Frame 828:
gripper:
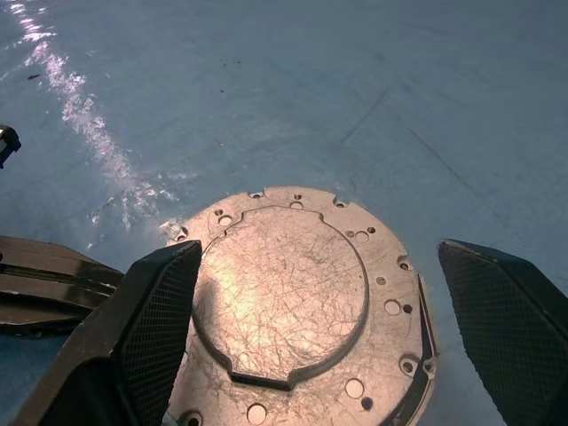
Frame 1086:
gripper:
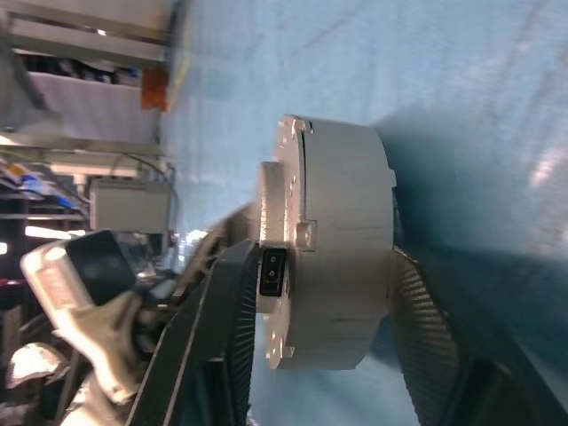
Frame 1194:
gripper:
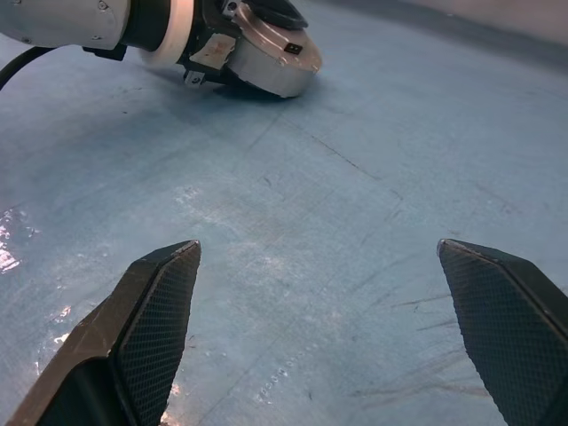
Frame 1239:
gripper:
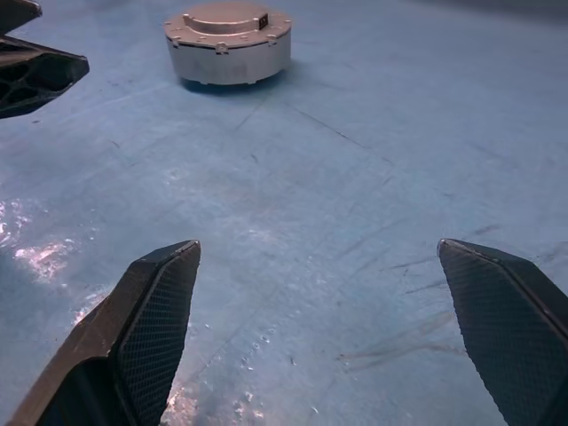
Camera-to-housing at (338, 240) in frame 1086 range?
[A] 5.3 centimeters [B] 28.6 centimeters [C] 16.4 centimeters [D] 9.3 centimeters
D
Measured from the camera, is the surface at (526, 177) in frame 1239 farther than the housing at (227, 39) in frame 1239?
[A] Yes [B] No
B
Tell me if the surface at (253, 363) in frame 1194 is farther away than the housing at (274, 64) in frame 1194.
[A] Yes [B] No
B
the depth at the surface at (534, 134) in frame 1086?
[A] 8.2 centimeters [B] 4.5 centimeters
A
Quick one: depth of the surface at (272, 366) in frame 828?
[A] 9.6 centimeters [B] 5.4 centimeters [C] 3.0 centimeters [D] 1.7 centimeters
A
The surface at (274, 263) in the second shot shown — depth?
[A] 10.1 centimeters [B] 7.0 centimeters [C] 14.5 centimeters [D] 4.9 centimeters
A
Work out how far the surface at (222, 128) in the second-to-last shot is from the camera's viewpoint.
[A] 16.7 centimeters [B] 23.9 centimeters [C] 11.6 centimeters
B
